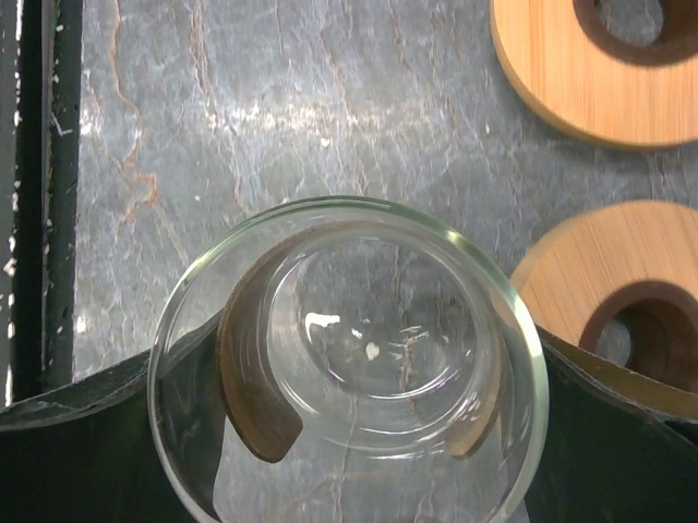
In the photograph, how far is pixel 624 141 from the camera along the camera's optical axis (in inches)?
6.89

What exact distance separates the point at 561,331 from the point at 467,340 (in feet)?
0.14

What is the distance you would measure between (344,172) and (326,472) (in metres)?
0.14

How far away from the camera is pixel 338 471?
219 millimetres

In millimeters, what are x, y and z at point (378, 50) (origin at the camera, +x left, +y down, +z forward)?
(-14, -97, 214)

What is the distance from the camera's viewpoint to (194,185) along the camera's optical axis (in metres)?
0.23

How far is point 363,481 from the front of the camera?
21.8cm

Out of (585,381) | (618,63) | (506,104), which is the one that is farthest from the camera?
(506,104)

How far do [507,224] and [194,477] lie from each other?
158 mm

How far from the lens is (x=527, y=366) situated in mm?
110

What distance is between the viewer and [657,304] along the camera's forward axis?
0.586ft

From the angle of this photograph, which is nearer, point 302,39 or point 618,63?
point 618,63

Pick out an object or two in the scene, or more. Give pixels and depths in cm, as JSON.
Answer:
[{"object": "dripper", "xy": [350, 349], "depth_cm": 21.9}]

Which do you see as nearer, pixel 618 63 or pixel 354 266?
pixel 618 63

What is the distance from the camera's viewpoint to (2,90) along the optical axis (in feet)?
0.79

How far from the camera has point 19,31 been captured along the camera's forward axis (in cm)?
24.1

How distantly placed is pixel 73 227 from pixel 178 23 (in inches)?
4.48

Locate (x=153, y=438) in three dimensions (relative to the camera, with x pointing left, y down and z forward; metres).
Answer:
(0.037, 0.034, 0.091)
